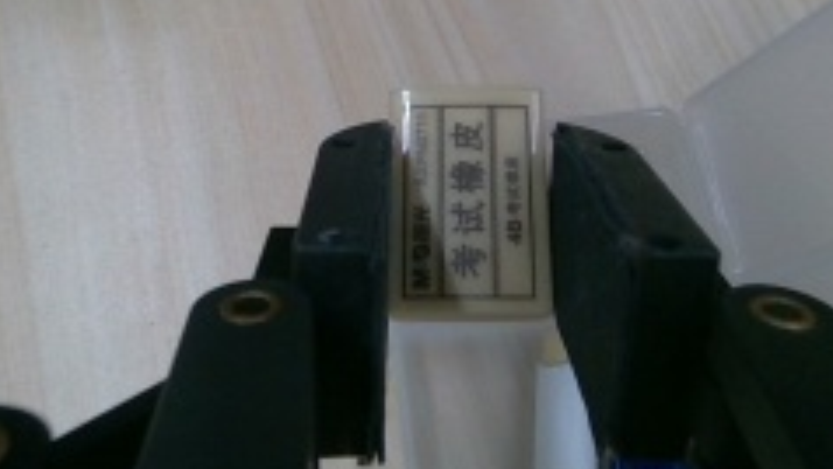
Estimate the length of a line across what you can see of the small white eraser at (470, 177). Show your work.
True size: about 3.0 cm
Edges: (470, 89), (470, 316)
Apparent size = 316 - 89 = 227 px
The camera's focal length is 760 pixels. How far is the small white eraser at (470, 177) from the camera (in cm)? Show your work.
Distance from the camera = focal length * true size / apparent size = 760 * 3.0 / 227 = 10.0 cm
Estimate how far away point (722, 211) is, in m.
0.171
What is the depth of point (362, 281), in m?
0.071
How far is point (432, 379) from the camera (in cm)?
17.1
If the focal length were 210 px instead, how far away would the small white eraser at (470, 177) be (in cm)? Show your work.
Distance from the camera = focal length * true size / apparent size = 210 * 3.0 / 227 = 2.8 cm
